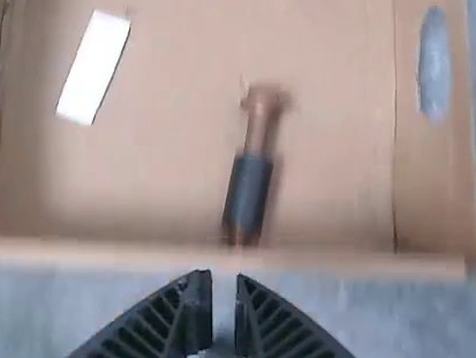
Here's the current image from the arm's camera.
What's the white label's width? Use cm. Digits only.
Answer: 1.9
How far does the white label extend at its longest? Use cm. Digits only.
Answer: 5.4
